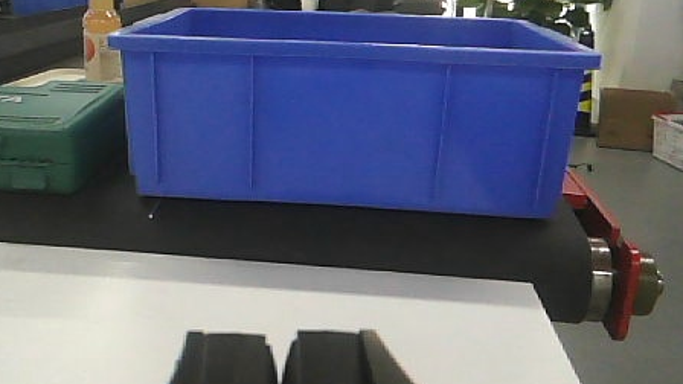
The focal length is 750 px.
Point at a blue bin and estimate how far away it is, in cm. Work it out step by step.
Pixel: (351, 110)
Edges: (125, 95), (574, 121)
Size in the image = √((574 - 125)² + (121 - 95)²) = 450 px
Physical size ≈ 44.4 cm
Depth = focal length × physical size / size in the image = 750 × 44.4 / 450 = 74.0 cm
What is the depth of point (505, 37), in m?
1.019
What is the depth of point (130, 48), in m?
0.742
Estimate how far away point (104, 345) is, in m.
0.591
